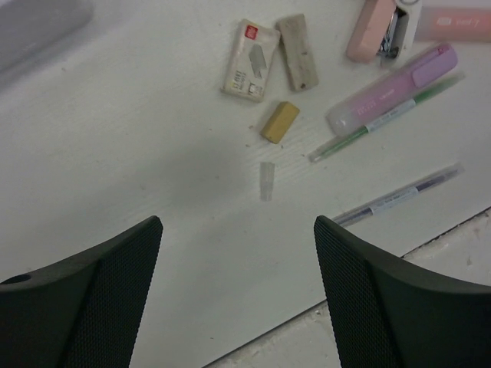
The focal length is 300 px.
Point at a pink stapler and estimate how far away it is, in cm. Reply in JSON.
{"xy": [384, 32], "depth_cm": 22.2}
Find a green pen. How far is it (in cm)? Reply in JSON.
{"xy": [336, 145], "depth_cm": 26.2}
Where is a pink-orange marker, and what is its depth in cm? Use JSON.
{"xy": [440, 23], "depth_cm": 23.7}
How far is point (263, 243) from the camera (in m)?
0.274
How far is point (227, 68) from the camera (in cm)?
23.3
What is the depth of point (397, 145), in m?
0.271
